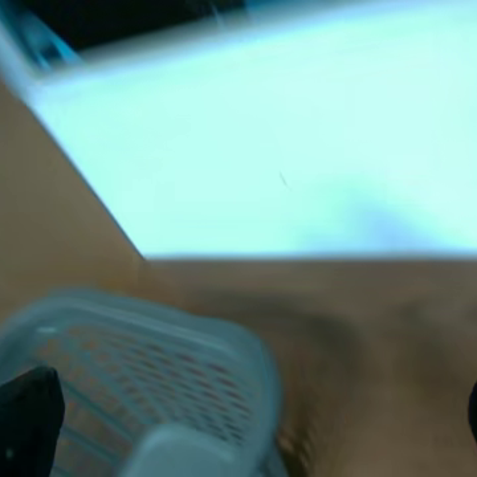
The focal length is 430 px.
Fingertips to the grey basket at x=170, y=372, what's the distance? I need it in centimetres. Answer in a sentence.
It measures 36 centimeters.
